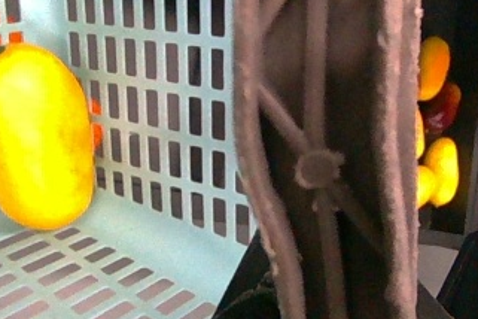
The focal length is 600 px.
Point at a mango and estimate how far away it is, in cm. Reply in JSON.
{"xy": [29, 136], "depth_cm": 29.9}
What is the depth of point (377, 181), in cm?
7.0
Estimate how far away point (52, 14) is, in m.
0.341
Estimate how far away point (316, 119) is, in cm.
7.1
